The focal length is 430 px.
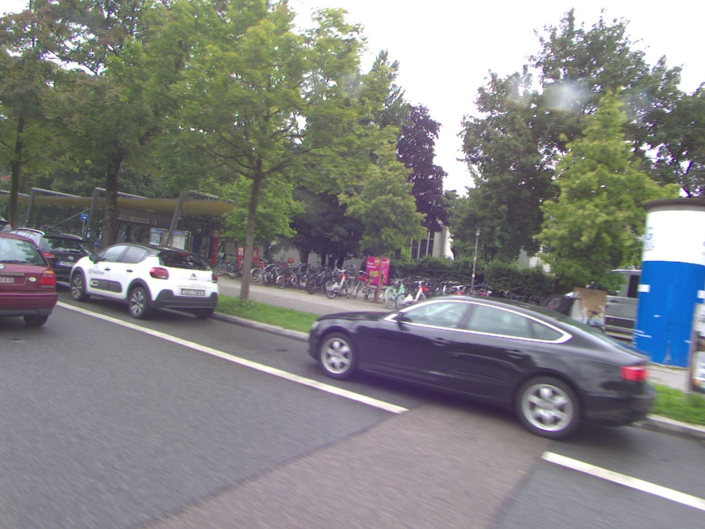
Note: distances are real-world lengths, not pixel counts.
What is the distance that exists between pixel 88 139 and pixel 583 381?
49.2ft

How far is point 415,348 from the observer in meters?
5.57

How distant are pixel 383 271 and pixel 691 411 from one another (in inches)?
469

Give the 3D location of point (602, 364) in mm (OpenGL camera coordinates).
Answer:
(2622, -1004, -4397)

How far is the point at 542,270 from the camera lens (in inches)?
1199

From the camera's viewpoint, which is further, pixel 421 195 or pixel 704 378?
pixel 421 195

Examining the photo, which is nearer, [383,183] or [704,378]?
[704,378]

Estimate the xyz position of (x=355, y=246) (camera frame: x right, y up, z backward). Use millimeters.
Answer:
(222, 1159, -29415)

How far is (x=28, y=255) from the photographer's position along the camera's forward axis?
7.36m

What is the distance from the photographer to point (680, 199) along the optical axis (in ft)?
31.6

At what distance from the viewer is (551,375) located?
191 inches

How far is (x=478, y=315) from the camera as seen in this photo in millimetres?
5479

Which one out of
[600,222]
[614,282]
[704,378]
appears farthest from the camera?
[614,282]

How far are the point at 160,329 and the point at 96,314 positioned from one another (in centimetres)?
175

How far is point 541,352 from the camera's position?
15.2 ft

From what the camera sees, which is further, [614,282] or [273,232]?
[273,232]

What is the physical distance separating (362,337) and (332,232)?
23.0 m

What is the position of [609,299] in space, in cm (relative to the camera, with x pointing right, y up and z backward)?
(853, -113, -1395)

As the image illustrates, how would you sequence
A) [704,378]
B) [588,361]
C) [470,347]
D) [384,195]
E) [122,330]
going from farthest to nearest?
[384,195] > [122,330] > [704,378] > [470,347] > [588,361]

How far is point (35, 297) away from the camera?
6166 millimetres

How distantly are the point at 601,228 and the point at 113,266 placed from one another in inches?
479

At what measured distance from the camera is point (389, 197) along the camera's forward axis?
51.6ft

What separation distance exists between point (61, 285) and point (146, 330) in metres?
1.72
